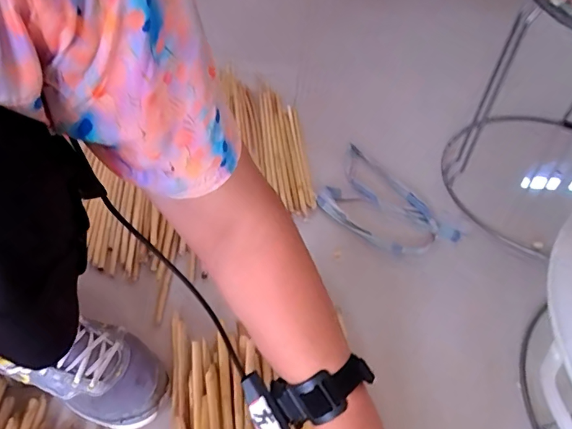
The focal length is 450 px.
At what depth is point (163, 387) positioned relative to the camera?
1.655ft

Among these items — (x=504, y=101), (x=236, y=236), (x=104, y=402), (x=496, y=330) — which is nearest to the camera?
(x=236, y=236)

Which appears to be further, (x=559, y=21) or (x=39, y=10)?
(x=559, y=21)

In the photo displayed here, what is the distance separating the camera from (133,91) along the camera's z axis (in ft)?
0.73

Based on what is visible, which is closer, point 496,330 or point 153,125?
point 153,125

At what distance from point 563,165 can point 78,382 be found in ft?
3.41

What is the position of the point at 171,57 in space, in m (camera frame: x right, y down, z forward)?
(-0.059, -0.081, 0.228)

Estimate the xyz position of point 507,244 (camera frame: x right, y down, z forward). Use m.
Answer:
(0.338, 0.046, 0.681)

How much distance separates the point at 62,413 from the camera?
513 millimetres

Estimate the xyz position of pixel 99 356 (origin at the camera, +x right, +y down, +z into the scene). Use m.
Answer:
(-0.208, 0.159, 0.497)

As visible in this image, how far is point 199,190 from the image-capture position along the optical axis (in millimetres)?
291

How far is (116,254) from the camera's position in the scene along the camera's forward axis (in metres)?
0.64

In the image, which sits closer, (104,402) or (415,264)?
(104,402)

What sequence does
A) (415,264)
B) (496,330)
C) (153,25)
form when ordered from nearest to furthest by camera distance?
(153,25), (496,330), (415,264)

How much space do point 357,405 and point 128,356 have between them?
0.28 metres

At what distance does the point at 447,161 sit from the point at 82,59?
689mm

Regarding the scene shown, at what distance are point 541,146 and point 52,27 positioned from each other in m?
1.04

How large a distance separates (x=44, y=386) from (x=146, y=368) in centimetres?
10.6

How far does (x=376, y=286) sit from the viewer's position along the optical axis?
0.65m

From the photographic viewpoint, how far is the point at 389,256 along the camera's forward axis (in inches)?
26.14

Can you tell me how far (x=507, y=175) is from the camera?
116.6 cm

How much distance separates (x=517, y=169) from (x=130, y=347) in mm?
1013

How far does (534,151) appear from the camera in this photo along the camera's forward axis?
3.352 ft
